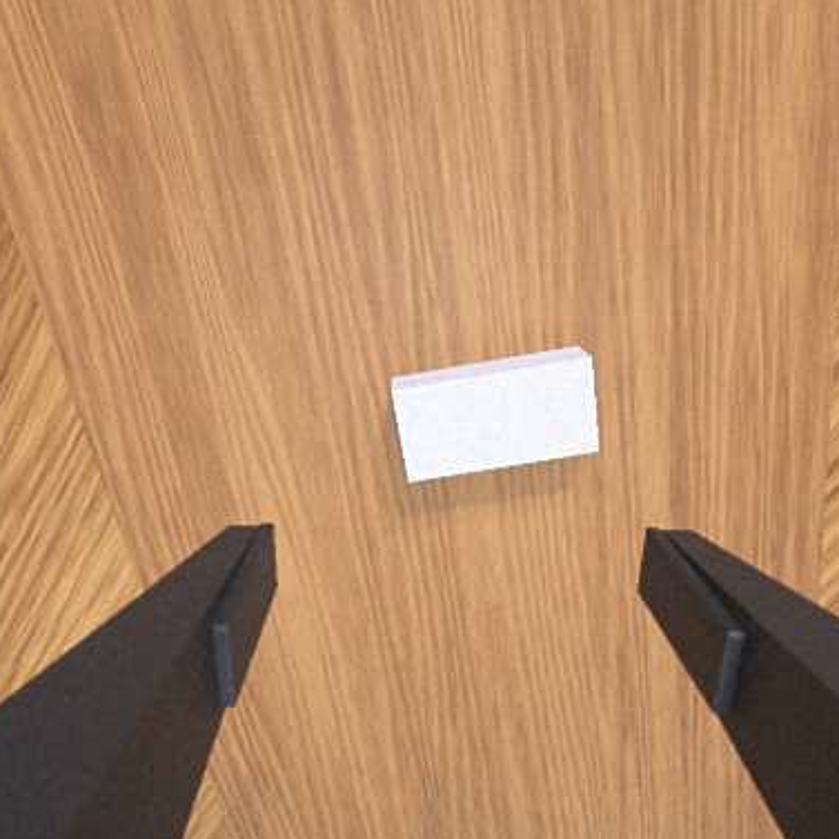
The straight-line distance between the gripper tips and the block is 5 inches.
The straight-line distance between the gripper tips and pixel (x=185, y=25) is 8 inches.
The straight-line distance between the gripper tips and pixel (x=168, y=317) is 7 inches.
